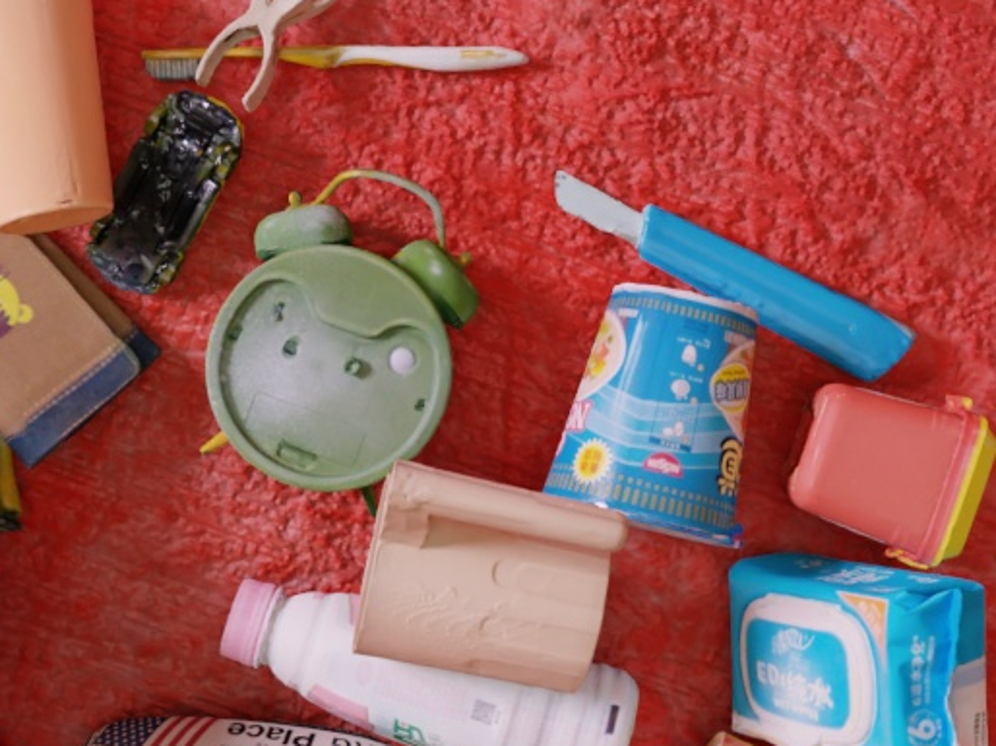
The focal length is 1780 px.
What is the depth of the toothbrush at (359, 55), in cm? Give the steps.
Edge pixels: (143, 64), (526, 55)
Real size across the view ≈ 18.8 cm
Apparent size = sqrt((526 - 143)^2 + (64 - 55)^2) = 383 px
Distance from the camera = focal length * real size / apparent size = 1780 * 18.8 / 383 = 87.4 cm
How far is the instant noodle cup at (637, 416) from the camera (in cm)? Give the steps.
Edge pixels: (700, 294), (639, 526)
Real size across the view ≈ 11.3 cm
Apparent size = sqrt((700 - 639)^2 + (526 - 294)^2) = 240 px
Distance from the camera = focal length * real size / apparent size = 1780 * 11.3 / 240 = 83.8 cm
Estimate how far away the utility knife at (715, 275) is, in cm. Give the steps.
Edge pixels: (556, 186), (902, 359)
Real size across the view ≈ 18.9 cm
Apparent size = sqrt((902 - 556)^2 + (359 - 186)^2) = 387 px
Distance from the camera = focal length * real size / apparent size = 1780 * 18.9 / 387 = 86.9 cm
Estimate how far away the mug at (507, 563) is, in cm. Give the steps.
Edge pixels: (367, 553), (604, 610)
Real size across the view ≈ 10.9 cm
Apparent size = sqrt((604 - 367)^2 + (610 - 553)^2) = 244 px
Distance from the camera = focal length * real size / apparent size = 1780 * 10.9 / 244 = 79.5 cm
